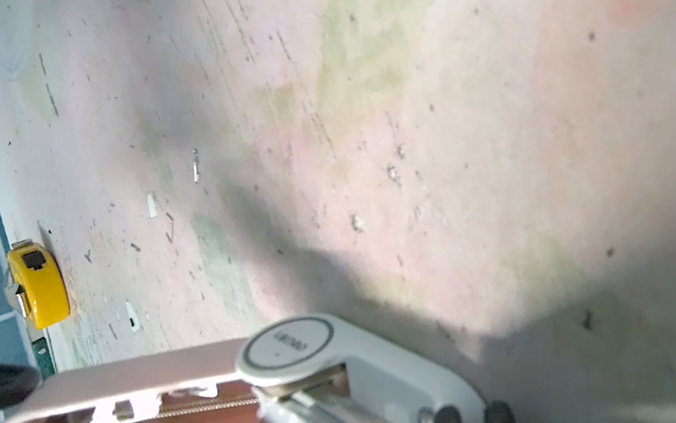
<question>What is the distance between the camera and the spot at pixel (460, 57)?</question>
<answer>8.3 cm</answer>
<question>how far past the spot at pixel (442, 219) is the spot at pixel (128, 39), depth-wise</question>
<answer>11.8 cm</answer>
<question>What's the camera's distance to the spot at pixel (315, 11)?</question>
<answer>11.4 cm</answer>
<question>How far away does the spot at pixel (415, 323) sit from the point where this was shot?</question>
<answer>11.4 cm</answer>
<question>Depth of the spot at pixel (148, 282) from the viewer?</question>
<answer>27.9 cm</answer>
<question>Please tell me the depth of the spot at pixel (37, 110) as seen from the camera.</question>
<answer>38.9 cm</answer>
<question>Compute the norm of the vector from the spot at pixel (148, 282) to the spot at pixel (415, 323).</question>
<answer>19.4 cm</answer>
